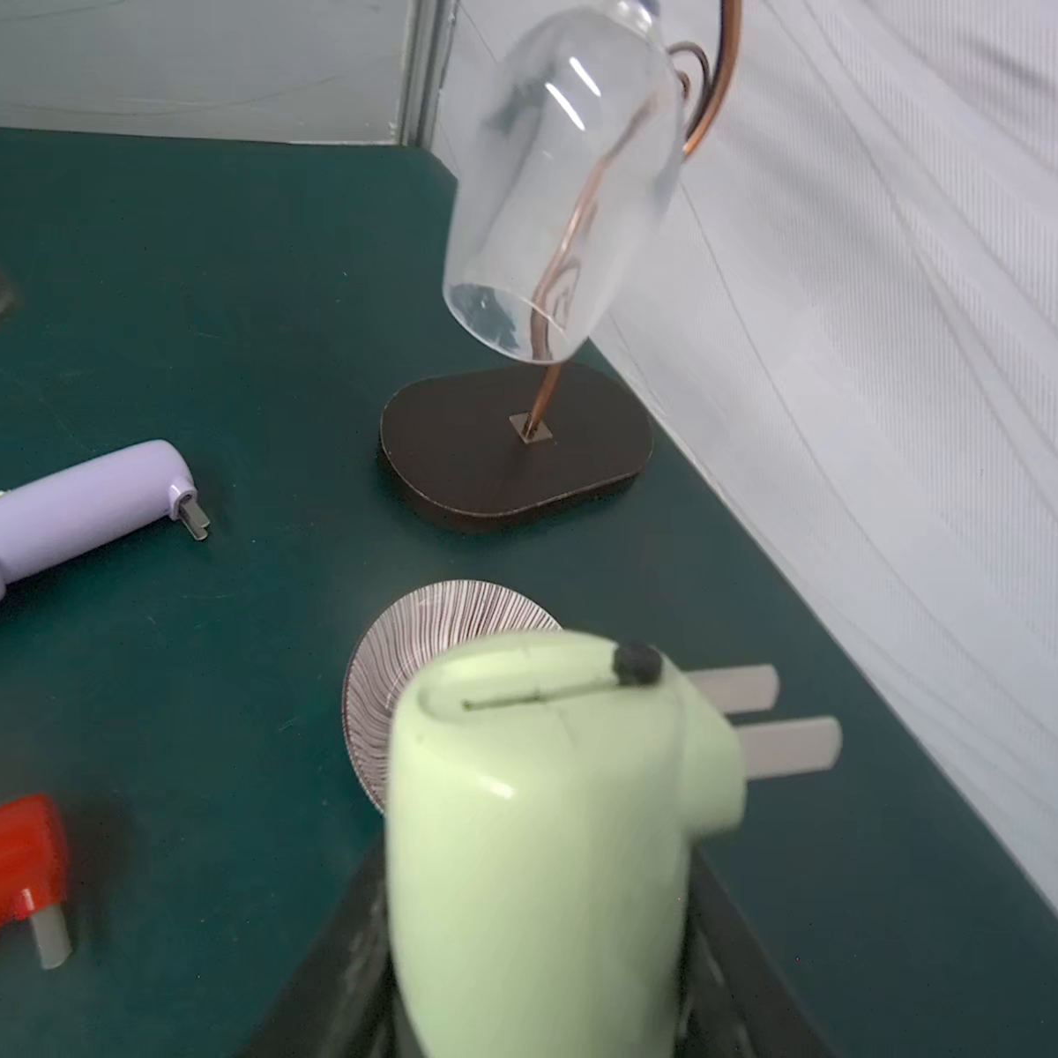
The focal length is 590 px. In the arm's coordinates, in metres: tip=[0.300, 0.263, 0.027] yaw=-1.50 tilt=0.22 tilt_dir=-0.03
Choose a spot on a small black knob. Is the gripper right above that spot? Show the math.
Small black knob: pixel (637, 663)
Going straight down, the gripper lands at: (516, 471)
Offset right in the image ~ 0.014 m
Offset up in the image ~ 0.037 m (measured in the arm's xy plane; from this camera angle, the point appears below the landing spot)
Image right, in the arm's axes = (cos(yaw), sin(yaw)) = (cos(-1.50), sin(-1.50)) = (0.071, -0.997)
Image up, in the arm's axes = (-sin(yaw), cos(yaw)) = (0.997, 0.071)
Move = offset right * image right + offset up * image up = 0.014 * (0.071, -0.997) + 0.037 * (0.997, 0.071) = (0.038, -0.011) m
New position = tip + move = (0.300, 0.263) + (0.038, -0.011) = (0.338, 0.252) m
Length of the move = sqrt(0.038**2 + (-0.011)**2) = 0.040 m
Lined up (within 0.02 m)? 0.040 >= 0.02, so no
